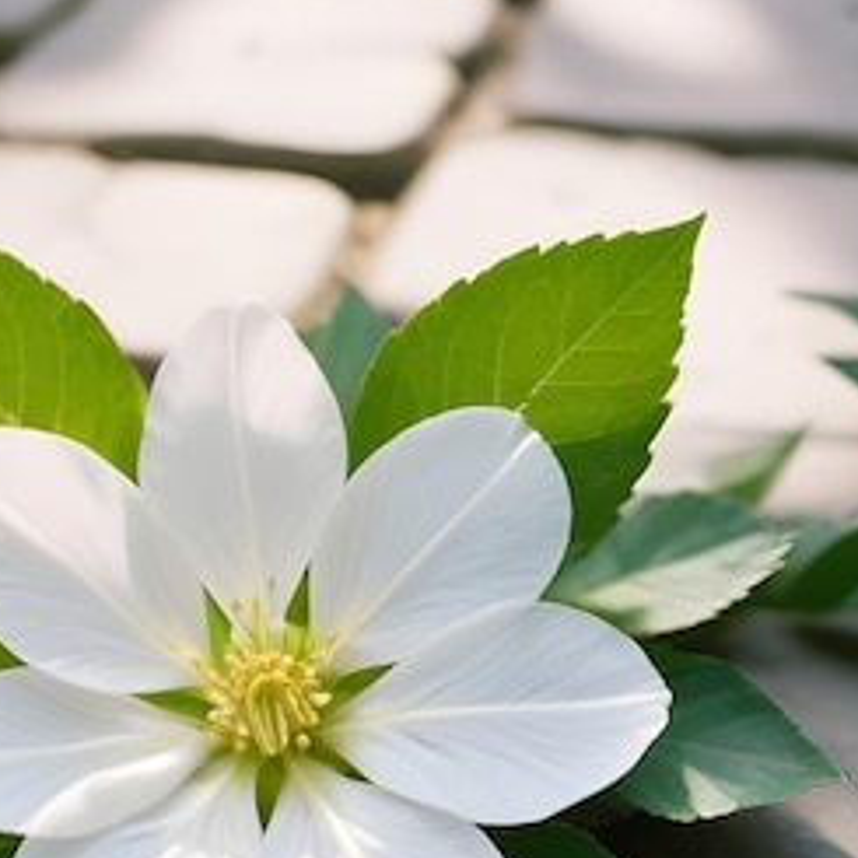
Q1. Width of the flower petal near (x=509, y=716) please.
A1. 1.0 inches.

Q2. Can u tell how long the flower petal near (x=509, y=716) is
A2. 1.6 inches.

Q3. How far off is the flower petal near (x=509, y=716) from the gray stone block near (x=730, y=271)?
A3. 8.1 inches.

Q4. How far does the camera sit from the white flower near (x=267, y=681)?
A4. 15.3 inches.

